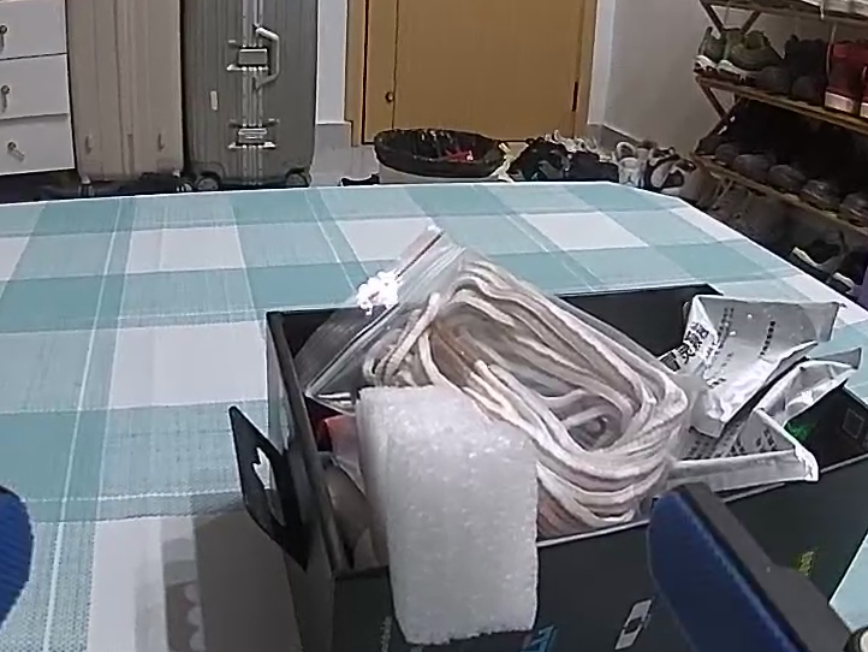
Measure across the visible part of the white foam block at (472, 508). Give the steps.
True size ≈ 2.6 cm
Edges: (378, 518), (537, 502)
Size in the image = sqrt((537 - 378)^2 + (518 - 502)^2) = 160 px
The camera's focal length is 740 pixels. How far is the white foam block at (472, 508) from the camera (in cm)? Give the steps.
Depth = focal length * true size / size in the image = 740 * 2.6 / 160 = 12.0 cm
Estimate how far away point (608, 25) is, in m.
2.51
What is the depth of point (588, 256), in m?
0.50
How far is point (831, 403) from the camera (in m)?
0.20
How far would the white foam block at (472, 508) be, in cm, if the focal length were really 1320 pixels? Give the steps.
Depth = focal length * true size / size in the image = 1320 * 2.6 / 160 = 21.4 cm
